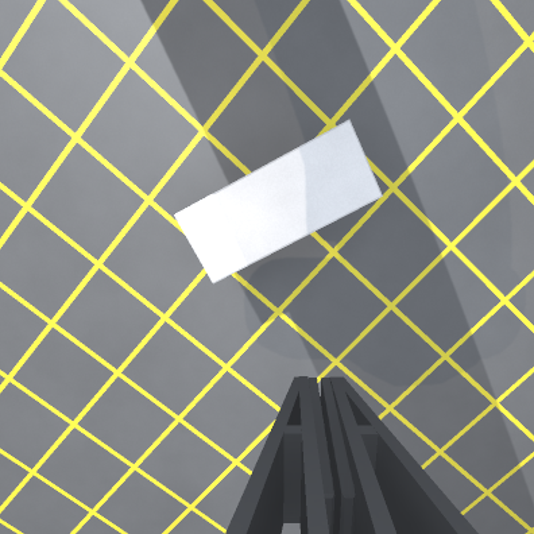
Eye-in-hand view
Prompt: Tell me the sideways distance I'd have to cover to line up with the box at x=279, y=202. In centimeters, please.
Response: left 1.2 centimeters

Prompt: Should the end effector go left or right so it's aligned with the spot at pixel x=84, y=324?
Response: left

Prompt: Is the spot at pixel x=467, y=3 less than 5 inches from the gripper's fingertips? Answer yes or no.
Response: no

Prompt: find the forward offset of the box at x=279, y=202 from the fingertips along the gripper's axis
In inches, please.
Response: 3.1 inches

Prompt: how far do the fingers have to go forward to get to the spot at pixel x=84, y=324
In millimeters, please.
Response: 129 millimeters

